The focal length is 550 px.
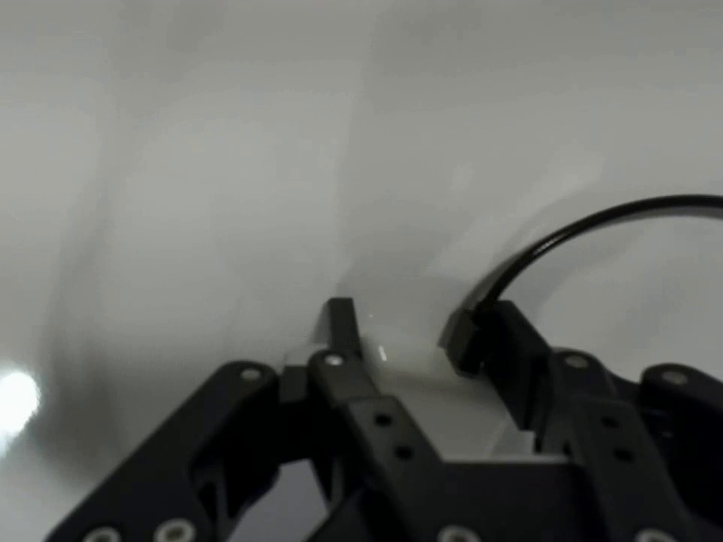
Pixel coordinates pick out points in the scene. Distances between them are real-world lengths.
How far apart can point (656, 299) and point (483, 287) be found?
59 mm

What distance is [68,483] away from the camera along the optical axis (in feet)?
0.604

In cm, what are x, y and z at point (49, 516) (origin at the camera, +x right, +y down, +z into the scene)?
(-11.0, 8.6, 18.8)

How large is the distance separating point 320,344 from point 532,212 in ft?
0.255

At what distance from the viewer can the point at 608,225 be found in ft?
0.583

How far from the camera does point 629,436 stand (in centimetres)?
9.6

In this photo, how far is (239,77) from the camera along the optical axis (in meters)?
0.149

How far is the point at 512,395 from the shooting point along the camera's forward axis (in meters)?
0.149

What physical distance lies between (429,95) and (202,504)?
12.0 centimetres

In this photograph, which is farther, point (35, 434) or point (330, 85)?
point (35, 434)

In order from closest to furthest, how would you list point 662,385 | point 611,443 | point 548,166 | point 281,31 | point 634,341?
1. point 611,443
2. point 662,385
3. point 281,31
4. point 548,166
5. point 634,341

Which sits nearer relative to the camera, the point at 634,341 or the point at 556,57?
the point at 556,57

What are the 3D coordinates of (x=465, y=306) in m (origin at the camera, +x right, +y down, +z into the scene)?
(0.033, 0.012, 0.181)

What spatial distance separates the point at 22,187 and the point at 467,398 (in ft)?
0.456

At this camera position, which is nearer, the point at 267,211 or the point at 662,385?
the point at 662,385

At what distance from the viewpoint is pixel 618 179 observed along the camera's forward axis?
0.173 m

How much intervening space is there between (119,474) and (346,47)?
4.65 inches

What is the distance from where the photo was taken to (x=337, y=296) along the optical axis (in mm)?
173

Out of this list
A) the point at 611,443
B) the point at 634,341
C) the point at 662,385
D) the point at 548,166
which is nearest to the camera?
the point at 611,443

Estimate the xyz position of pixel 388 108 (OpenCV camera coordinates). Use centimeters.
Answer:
(0.8, -4.6, 15.7)

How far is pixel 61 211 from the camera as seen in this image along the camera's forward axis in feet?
0.504

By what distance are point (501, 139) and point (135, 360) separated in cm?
13.1

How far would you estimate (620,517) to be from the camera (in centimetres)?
7.5
